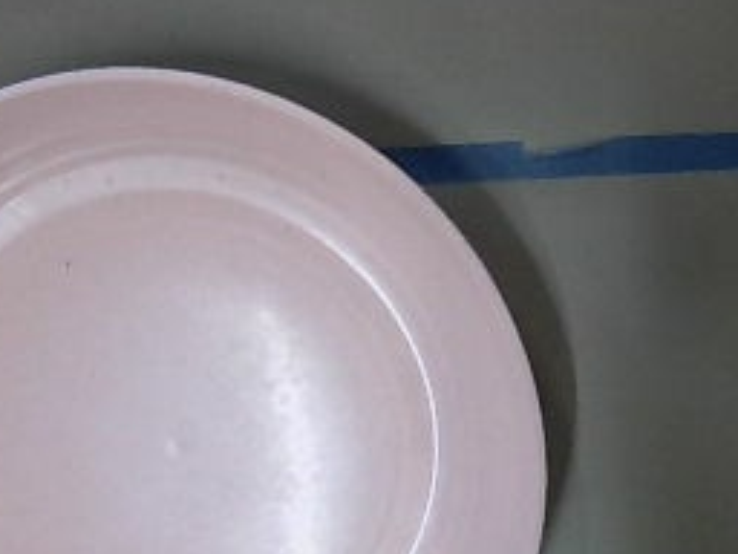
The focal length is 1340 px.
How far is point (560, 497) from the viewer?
14.04 inches

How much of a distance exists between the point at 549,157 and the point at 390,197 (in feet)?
0.14

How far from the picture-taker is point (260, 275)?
0.36 m

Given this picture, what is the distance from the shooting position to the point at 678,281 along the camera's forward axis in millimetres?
342

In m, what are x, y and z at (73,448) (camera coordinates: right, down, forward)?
(-0.079, 0.047, 0.378)

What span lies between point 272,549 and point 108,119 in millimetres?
122

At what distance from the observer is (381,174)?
13.22 inches

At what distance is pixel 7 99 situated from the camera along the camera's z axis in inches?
13.68

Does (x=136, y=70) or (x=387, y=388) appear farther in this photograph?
(x=387, y=388)

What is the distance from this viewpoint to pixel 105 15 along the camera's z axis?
364 millimetres

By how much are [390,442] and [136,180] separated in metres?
0.10

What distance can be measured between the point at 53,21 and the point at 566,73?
135 mm

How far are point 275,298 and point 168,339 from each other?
3.1 centimetres

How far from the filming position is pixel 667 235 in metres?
0.34

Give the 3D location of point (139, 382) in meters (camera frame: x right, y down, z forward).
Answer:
(-0.061, 0.028, 0.372)

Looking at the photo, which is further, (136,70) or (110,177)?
(110,177)

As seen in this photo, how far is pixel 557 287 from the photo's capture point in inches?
13.74

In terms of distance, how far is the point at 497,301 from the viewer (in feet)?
1.11

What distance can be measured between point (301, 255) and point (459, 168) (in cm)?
4.7

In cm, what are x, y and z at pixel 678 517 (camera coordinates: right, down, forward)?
(8.3, 6.5, 35.1)
